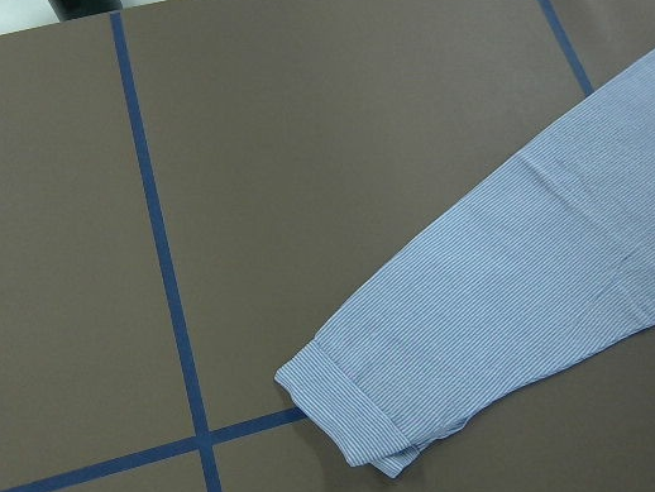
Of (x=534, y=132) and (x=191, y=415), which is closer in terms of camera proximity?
(x=191, y=415)

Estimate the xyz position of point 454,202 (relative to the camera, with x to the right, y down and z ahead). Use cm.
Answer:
(10.8, -3.6, 50.1)

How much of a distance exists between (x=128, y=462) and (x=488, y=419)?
0.880 ft

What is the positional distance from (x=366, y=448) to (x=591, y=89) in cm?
38.2

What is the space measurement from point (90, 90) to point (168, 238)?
0.16 m

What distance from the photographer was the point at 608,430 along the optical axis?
1.442ft

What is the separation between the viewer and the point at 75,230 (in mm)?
480

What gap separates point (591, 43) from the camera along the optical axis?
56.2 cm

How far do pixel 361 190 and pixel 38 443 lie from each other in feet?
1.04

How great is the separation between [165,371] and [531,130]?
37.3 centimetres

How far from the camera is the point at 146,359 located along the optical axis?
446 millimetres

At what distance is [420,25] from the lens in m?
0.56

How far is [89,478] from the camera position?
16.36 inches

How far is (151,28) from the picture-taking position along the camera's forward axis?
551mm

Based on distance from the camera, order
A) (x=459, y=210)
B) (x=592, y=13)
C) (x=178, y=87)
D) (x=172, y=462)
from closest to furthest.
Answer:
(x=172, y=462), (x=459, y=210), (x=178, y=87), (x=592, y=13)

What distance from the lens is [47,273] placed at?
1.532 ft

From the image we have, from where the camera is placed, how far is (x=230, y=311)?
461 mm

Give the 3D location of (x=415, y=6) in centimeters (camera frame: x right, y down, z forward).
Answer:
(8.4, -22.7, 57.0)

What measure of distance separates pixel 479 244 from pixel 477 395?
12.3cm

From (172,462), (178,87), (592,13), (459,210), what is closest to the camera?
(172,462)

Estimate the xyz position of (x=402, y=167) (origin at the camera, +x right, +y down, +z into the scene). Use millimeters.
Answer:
(65, -67, 511)

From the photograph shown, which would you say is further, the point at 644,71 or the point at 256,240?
the point at 644,71

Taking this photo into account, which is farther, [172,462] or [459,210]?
[459,210]
